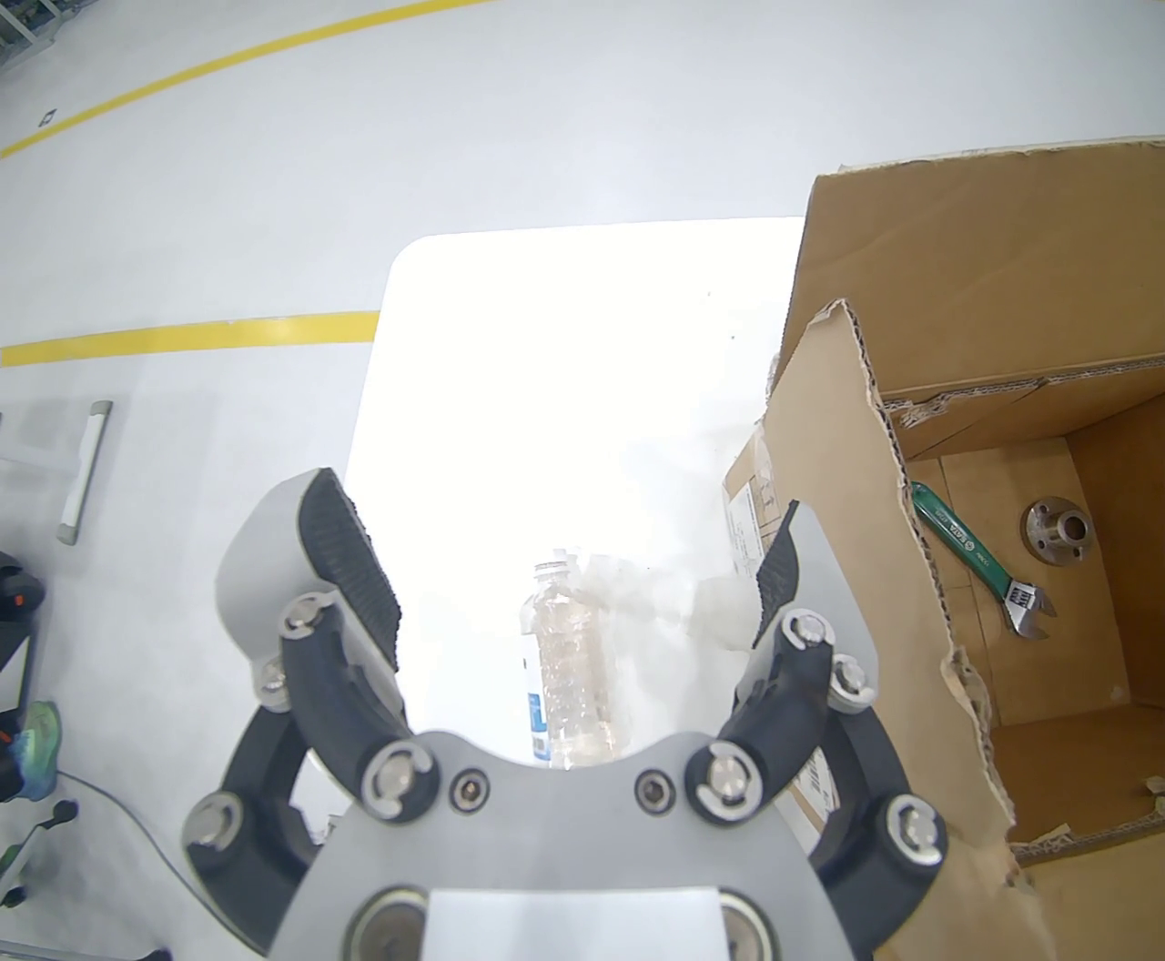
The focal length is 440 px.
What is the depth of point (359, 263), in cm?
130.3
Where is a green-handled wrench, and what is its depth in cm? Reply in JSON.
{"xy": [1021, 599], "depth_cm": 32.5}
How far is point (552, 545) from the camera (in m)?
0.407
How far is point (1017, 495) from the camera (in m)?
0.348
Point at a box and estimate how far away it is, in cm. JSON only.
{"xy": [977, 325], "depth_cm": 19.8}
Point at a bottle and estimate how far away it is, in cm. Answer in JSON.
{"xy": [560, 615], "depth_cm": 39.0}
